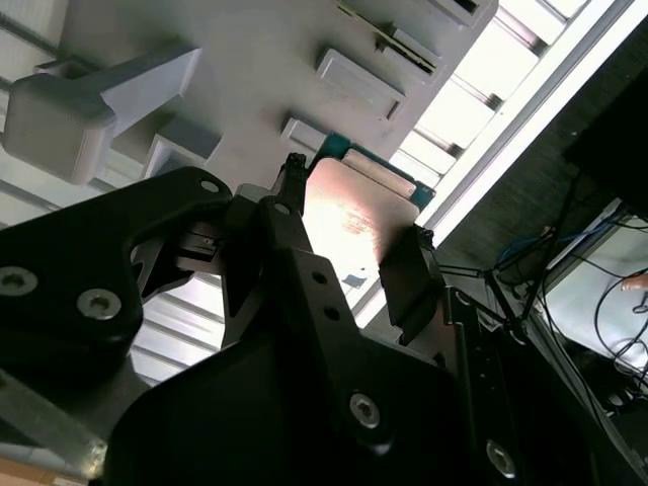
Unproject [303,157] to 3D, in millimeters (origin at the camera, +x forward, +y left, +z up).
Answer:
(148, 7, 31)

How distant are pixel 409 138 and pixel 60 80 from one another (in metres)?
0.210

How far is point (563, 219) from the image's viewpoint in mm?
1138

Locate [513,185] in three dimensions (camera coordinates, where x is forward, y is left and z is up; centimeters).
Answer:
(122.8, -58.8, 17.0)

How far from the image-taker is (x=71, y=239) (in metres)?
0.072

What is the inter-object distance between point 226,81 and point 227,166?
0.191 feet

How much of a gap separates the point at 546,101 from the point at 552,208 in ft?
3.804

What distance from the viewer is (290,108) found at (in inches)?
10.38

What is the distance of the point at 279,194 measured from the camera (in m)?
0.123

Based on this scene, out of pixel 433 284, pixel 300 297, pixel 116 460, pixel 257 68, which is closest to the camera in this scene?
pixel 116 460

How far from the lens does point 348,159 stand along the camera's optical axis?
0.134 m

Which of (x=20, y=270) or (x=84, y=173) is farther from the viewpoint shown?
(x=84, y=173)

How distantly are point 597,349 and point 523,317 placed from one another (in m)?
0.617

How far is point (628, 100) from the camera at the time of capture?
103.7 cm

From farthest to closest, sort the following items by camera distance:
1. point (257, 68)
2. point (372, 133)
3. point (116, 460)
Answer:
point (372, 133)
point (257, 68)
point (116, 460)

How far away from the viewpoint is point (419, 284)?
130 millimetres

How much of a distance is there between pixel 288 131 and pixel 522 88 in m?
0.157

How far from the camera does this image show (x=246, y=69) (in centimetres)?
25.1

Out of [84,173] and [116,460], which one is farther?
[84,173]

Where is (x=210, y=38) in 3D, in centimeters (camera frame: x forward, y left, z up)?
(24.2, 6.8, 12.3)

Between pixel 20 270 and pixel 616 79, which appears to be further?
pixel 616 79

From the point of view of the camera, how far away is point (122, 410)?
2.37 inches
